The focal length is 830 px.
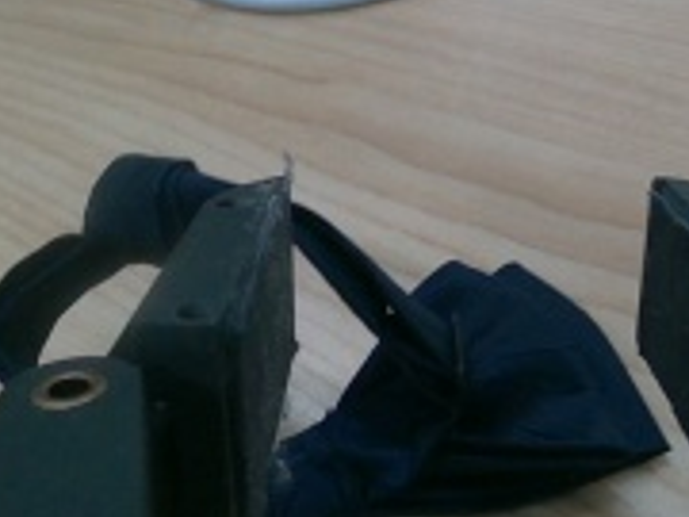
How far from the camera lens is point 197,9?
0.866ft

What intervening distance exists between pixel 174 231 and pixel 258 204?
0.020 meters

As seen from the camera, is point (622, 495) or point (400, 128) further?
point (400, 128)

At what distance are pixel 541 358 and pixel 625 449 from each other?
0.020m

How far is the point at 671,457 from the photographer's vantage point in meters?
0.140

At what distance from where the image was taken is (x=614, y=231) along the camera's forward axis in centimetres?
17.3

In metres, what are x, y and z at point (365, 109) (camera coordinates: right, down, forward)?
(0.006, -0.039, 0.216)

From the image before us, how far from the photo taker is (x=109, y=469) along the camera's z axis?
0.062 meters

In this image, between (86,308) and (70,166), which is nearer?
(86,308)

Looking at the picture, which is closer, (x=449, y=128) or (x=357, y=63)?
(x=449, y=128)

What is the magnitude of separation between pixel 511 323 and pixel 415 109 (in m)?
0.081

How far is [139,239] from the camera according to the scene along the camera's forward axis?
11.8cm

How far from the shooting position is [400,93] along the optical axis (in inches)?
8.53

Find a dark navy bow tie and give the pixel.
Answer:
[495,384]

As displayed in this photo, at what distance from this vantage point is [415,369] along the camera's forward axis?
5.30 inches

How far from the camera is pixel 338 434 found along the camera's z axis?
0.456ft

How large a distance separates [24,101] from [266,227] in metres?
0.184

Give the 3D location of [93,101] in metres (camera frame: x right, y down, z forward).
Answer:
(-0.072, -0.046, 0.244)
